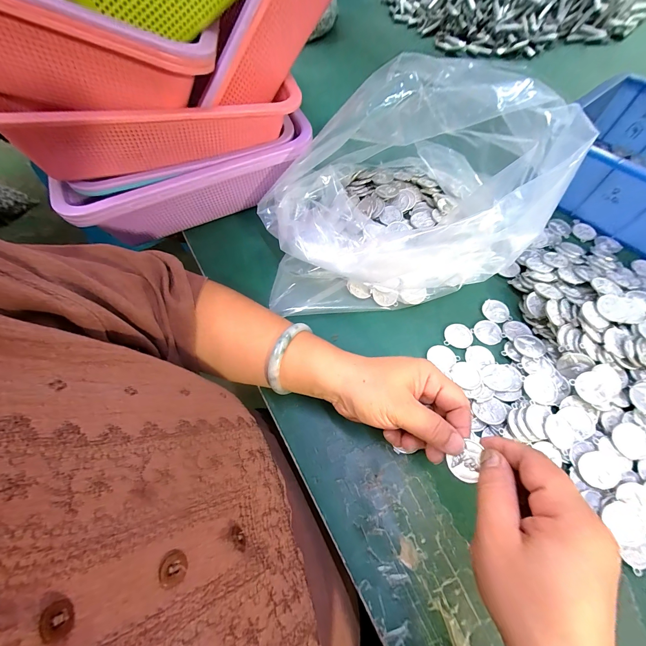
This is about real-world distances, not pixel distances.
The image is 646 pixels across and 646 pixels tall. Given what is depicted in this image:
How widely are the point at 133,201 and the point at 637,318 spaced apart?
1.753 ft

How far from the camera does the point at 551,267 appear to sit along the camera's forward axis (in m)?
0.345

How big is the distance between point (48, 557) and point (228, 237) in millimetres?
364

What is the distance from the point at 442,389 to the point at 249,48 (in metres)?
0.362

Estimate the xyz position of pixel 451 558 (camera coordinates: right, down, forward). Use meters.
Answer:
(0.104, 0.190, 0.237)

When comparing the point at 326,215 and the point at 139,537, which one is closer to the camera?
the point at 139,537

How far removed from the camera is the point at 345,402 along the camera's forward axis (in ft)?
0.779

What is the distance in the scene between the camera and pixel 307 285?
351mm

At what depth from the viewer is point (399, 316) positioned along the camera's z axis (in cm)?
34.1

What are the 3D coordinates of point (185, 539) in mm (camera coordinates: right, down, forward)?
(-72, 112, 152)

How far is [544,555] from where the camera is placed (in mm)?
144

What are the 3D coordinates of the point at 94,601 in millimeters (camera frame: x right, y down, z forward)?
(-98, 119, 126)

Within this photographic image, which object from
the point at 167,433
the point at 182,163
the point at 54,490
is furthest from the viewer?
the point at 182,163

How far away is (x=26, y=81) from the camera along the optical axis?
0.773 ft

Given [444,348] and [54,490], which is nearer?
[54,490]

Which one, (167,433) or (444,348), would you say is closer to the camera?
(167,433)

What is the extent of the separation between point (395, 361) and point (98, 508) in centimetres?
19.9

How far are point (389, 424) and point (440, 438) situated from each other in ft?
0.121

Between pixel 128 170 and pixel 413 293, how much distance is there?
1.116ft

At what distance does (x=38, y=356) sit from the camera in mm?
148

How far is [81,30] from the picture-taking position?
0.661 ft

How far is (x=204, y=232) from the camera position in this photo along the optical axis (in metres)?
0.413

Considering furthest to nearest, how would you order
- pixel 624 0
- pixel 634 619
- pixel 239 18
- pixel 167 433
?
pixel 624 0 > pixel 239 18 > pixel 634 619 > pixel 167 433
